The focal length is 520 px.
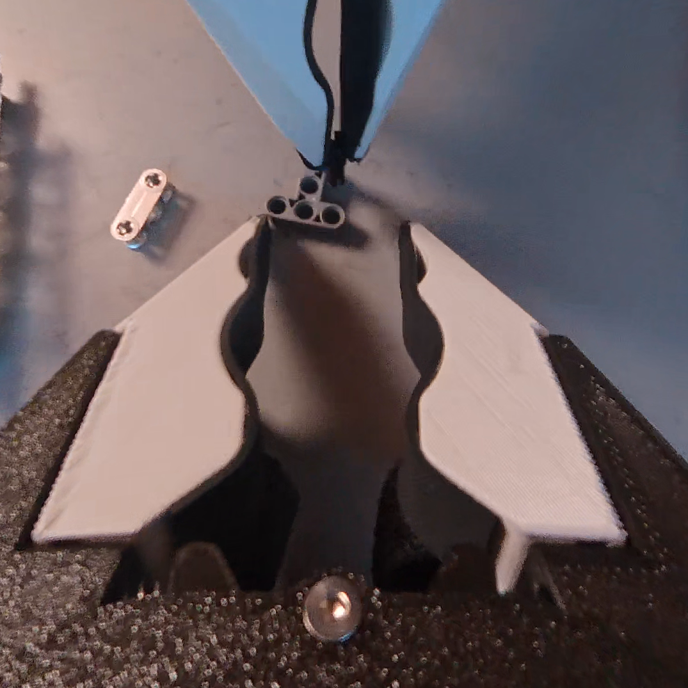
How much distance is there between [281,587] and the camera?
5.54 inches

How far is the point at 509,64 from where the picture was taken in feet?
0.530

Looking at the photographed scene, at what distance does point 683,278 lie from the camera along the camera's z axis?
156 mm

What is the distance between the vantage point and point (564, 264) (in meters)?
0.155

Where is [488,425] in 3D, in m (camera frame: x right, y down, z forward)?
(0.022, 0.011, 0.079)

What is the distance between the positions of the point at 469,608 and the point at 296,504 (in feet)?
0.302

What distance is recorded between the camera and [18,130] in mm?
150

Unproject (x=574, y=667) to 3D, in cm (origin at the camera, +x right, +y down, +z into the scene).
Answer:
(2.1, 2.9, 5.2)

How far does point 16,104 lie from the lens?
151 millimetres

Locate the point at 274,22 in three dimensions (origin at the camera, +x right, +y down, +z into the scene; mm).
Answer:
(-13, -59, 87)

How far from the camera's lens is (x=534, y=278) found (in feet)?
0.504

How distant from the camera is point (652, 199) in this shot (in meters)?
0.158

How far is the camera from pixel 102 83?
0.504 ft
